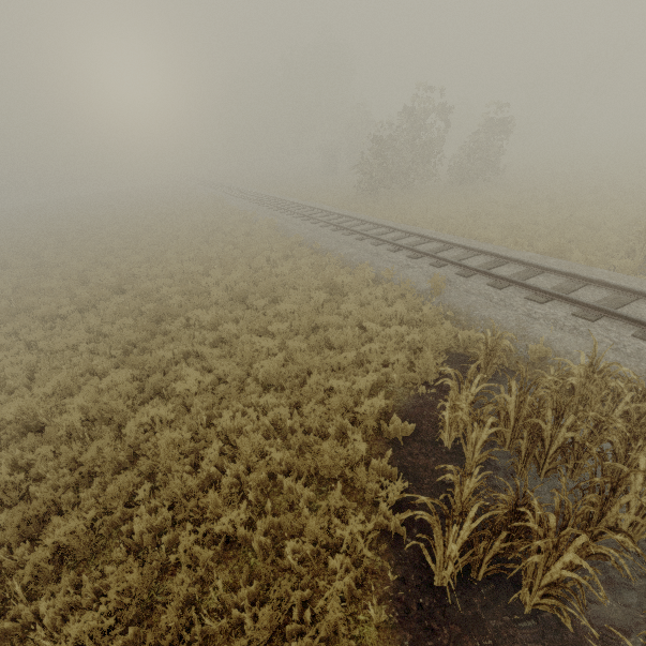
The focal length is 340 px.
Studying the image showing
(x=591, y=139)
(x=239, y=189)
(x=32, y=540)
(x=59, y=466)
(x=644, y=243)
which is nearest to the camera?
(x=32, y=540)

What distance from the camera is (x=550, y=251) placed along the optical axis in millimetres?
12669

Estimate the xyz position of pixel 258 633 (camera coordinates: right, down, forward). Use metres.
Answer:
(-0.74, 3.54, 3.97)

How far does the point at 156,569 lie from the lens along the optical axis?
16.0 feet

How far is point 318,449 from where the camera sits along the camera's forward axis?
6499 mm

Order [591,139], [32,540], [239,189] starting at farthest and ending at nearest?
[591,139], [239,189], [32,540]

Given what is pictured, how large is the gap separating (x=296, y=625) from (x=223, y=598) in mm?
937

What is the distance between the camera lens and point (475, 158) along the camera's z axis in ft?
88.6

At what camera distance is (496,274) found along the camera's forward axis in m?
10.6

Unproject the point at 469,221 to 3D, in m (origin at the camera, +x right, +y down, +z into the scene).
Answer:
(7.47, -5.23, 17.59)

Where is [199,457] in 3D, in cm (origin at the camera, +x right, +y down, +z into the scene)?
(-219, 237, 605)

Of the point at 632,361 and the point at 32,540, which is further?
the point at 632,361

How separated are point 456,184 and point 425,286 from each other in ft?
68.2

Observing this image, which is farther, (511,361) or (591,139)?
(591,139)

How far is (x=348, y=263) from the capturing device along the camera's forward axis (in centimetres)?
1432

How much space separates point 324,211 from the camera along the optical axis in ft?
73.2

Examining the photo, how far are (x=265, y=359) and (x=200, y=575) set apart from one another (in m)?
4.86

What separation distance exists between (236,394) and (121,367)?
3.95 metres

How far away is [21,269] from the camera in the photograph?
57.7 feet

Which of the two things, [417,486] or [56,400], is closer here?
[417,486]

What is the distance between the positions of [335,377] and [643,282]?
947cm

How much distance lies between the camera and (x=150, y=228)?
23.8 m
